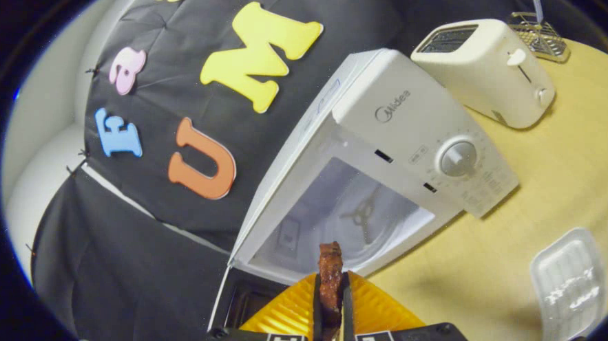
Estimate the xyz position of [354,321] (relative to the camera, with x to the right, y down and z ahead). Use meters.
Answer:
(0.021, 0.073, 0.072)

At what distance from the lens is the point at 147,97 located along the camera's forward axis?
67.9cm

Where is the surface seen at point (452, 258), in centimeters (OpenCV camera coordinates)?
(20.7, 13.6, 23.3)

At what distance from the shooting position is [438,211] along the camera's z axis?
0.255 meters

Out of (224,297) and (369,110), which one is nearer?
(369,110)

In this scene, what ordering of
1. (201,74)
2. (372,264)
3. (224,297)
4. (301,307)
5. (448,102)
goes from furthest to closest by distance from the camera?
(201,74)
(372,264)
(224,297)
(448,102)
(301,307)

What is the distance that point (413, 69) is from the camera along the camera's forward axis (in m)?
0.137

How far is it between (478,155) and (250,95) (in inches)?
25.79

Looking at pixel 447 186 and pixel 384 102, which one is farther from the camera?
pixel 447 186

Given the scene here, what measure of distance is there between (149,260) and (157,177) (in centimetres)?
43.4

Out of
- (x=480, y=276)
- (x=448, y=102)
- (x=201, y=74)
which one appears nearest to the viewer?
(x=448, y=102)

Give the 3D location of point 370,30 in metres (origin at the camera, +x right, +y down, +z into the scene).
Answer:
(0.174, -0.458, 0.484)

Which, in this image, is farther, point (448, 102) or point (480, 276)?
point (480, 276)

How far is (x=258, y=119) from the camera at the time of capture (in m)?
0.696

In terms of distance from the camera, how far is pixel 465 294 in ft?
0.589

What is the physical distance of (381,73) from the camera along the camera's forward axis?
0.142 meters

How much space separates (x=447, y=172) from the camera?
0.180 metres

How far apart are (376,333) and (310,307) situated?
0.039 m

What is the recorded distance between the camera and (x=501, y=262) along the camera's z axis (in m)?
0.159

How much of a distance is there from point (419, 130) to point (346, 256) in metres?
0.321

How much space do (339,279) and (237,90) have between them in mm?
702

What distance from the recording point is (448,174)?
0.181m
